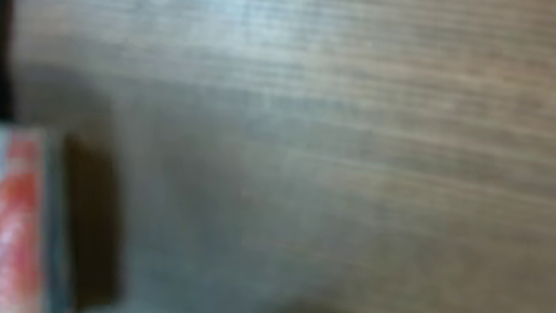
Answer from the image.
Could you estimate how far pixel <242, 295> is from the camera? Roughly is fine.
9 inches
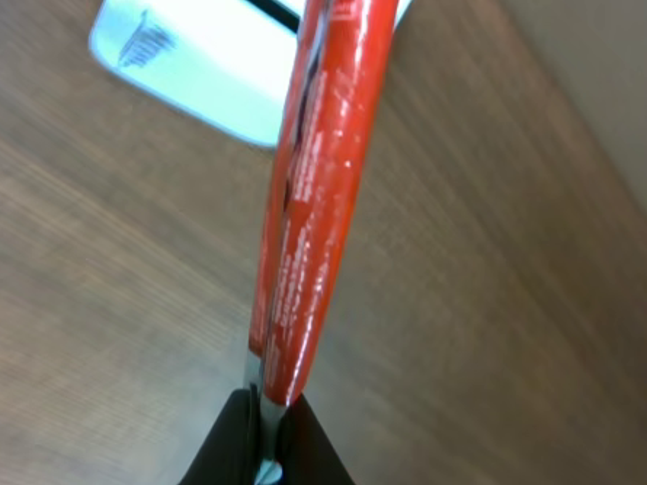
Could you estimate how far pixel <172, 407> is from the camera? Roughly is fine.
8 inches
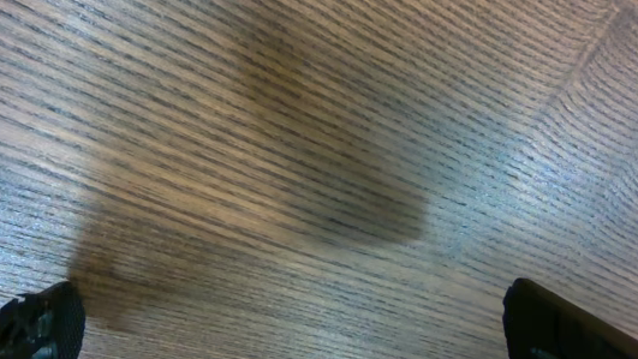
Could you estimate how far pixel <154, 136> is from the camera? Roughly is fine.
4 inches
